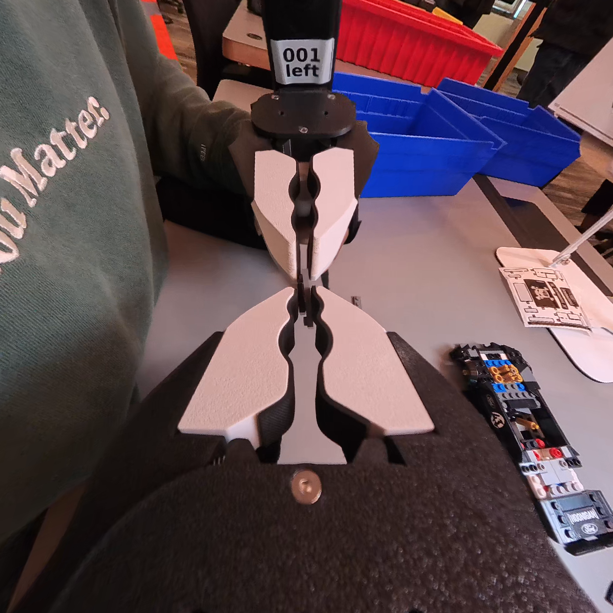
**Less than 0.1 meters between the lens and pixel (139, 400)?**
No.

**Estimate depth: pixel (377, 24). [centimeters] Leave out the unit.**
57.5

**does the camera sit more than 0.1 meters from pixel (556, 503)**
Yes.

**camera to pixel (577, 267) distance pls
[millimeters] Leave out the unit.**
442

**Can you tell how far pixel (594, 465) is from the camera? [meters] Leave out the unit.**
0.247

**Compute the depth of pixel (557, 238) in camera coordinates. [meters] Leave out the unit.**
0.493

